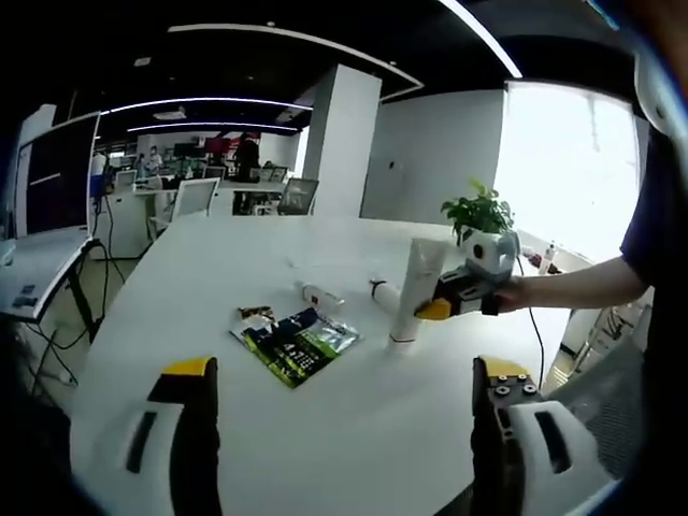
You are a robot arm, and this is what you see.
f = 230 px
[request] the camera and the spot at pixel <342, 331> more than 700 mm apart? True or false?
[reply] false
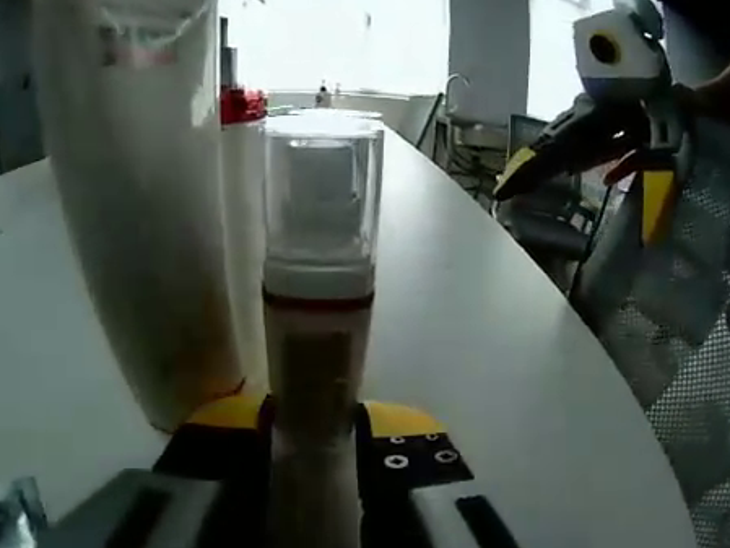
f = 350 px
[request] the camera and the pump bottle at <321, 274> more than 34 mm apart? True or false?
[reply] true
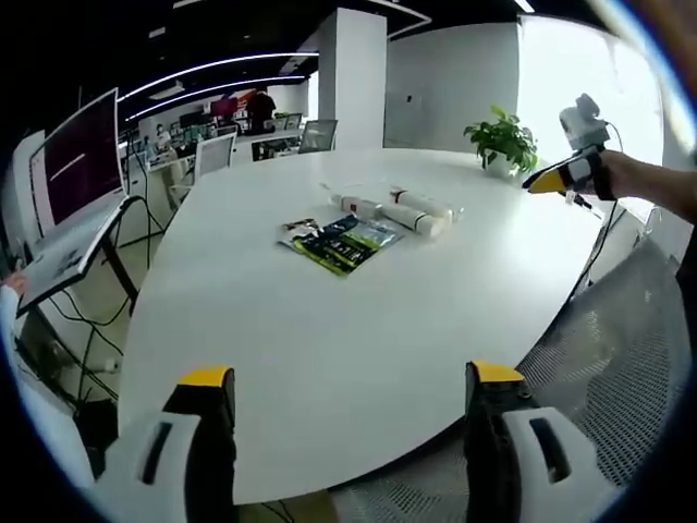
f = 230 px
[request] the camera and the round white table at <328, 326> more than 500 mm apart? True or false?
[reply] false
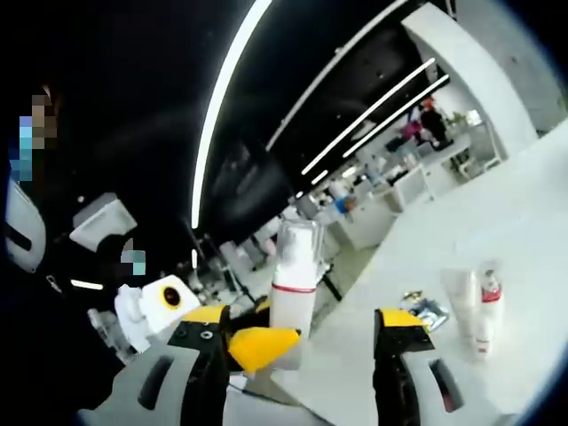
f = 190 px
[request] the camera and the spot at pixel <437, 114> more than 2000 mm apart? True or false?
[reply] true
